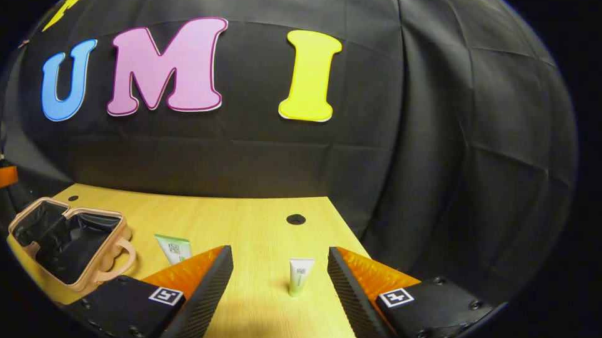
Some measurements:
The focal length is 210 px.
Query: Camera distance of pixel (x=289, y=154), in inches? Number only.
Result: 23
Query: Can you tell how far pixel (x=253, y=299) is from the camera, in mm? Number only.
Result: 276
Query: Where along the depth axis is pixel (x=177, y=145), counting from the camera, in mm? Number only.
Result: 485
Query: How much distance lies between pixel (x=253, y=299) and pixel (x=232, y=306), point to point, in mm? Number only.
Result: 40
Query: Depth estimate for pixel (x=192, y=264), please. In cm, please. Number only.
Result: 10
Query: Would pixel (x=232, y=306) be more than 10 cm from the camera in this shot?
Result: yes
